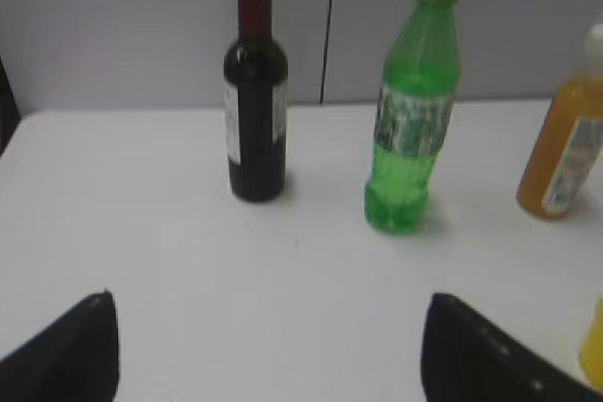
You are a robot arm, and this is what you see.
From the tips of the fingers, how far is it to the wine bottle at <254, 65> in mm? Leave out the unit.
364

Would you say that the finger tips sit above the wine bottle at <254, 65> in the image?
no

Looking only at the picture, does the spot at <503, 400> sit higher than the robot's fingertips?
no

